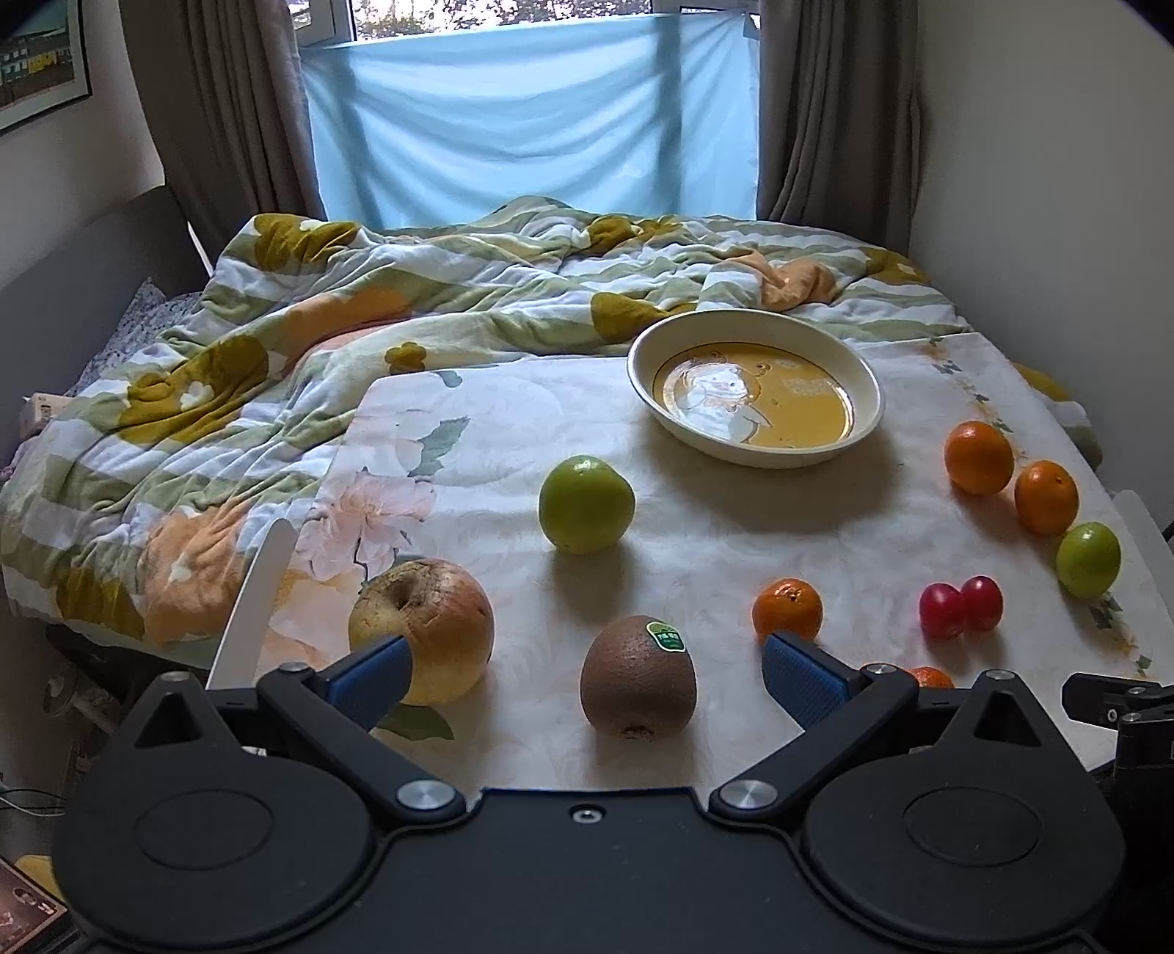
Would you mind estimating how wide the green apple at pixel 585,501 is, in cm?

My estimate is 5.3 cm.

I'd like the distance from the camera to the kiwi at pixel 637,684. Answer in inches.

That's 8.7 in.

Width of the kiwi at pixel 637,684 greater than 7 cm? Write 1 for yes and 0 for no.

0

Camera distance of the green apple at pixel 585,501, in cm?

I'd say 29.1 cm.

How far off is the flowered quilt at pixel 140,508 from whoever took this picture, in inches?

Roughly 24.5 in from the viewpoint.

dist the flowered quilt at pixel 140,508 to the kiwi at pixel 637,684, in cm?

About 80.6 cm.

